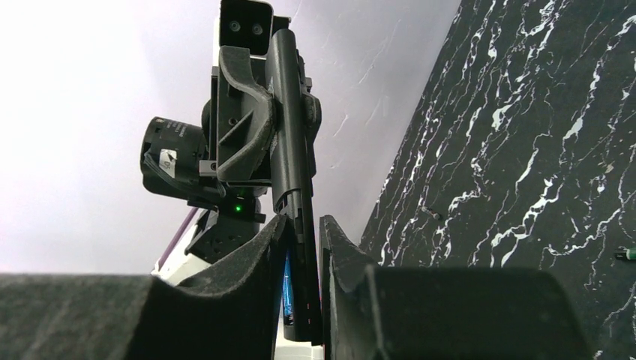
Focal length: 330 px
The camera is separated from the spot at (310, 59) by 68.5 cm.
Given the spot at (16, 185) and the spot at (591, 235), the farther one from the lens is the spot at (16, 185).
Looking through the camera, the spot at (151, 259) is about 71.6 cm away.
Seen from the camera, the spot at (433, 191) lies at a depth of 58.9 cm.
